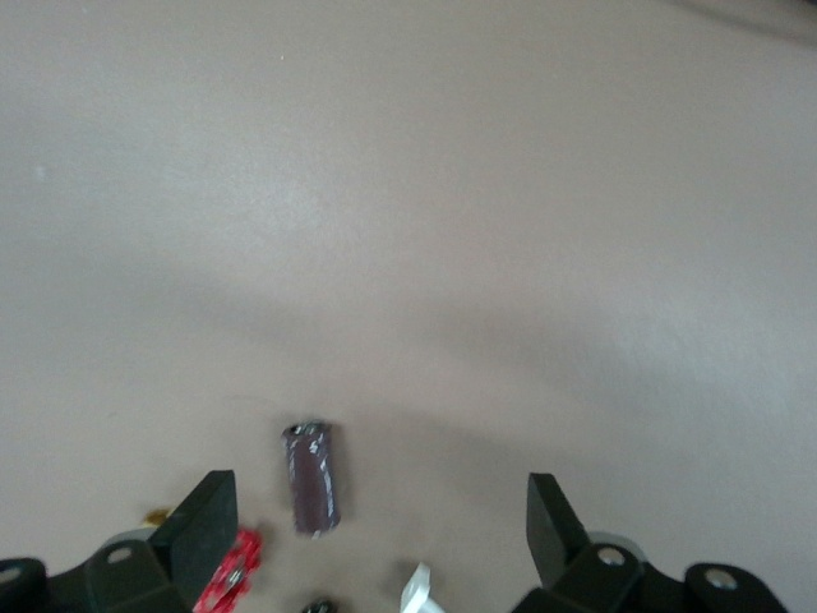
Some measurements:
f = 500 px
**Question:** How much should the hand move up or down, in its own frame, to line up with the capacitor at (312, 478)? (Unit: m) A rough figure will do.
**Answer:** down: 0.05

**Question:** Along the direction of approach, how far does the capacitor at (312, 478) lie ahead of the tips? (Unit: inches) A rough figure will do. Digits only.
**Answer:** 5

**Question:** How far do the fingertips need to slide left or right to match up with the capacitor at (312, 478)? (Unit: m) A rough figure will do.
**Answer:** left: 0.05

